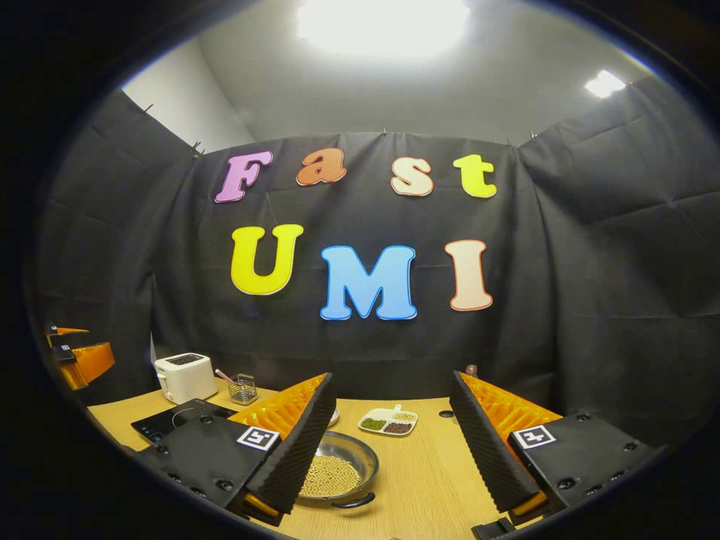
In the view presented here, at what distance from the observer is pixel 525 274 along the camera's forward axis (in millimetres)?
774

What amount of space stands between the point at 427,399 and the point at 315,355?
0.466 meters

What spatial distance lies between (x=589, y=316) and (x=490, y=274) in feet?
1.436

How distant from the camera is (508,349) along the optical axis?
2.461 ft

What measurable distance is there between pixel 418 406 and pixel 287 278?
0.733m

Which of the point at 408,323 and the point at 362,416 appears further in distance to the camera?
the point at 408,323

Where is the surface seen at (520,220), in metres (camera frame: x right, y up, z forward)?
(0.671, 0.245, 0.832)

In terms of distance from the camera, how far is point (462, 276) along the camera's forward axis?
0.854m

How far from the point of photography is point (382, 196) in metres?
0.979

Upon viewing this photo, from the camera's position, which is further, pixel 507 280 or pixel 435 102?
pixel 435 102

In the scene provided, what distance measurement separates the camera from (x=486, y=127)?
5.155ft

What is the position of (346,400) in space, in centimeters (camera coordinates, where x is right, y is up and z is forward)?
(-6.8, -54.8, 77.9)

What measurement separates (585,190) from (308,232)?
1114 mm

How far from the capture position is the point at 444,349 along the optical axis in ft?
2.666

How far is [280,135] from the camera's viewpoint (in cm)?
217.6

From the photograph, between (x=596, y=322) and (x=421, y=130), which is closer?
(x=596, y=322)

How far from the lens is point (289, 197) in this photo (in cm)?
102.9
